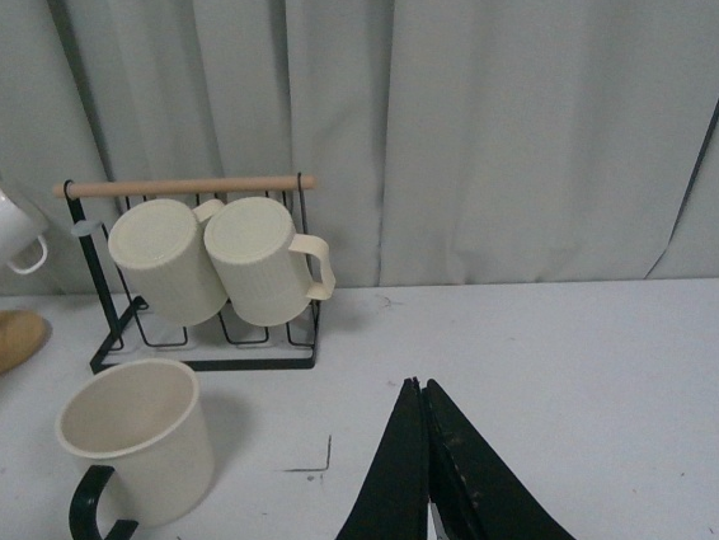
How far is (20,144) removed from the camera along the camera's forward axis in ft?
1.655

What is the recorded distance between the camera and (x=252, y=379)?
492mm

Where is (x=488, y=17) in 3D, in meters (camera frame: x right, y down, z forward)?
(0.114, -0.223, 0.446)

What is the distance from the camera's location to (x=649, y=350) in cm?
51.3

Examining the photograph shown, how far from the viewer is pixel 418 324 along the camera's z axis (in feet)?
1.845

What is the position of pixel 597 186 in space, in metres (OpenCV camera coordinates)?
(0.255, -0.090, 0.540)

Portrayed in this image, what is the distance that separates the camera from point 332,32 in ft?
1.486

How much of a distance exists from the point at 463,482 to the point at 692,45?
0.532 meters

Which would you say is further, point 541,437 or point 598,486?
point 541,437

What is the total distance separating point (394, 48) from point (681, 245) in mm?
406

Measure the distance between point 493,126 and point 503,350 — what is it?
226mm

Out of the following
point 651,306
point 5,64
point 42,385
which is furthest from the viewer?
point 651,306

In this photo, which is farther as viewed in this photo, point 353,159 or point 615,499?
point 353,159

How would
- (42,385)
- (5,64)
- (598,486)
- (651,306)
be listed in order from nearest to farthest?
1. (598,486)
2. (5,64)
3. (42,385)
4. (651,306)

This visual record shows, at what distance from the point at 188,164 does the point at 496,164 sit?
0.318 meters

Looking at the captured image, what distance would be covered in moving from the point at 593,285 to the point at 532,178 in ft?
0.590

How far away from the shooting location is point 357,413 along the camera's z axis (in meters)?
0.448

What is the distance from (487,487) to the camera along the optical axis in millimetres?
68

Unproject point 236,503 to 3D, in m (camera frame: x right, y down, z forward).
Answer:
(-0.091, 0.174, 0.372)

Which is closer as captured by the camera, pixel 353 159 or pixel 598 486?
pixel 598 486

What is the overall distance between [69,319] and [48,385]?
0.118 m

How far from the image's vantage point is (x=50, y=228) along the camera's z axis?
56.9 centimetres

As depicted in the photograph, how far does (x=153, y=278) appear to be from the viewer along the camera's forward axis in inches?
16.29
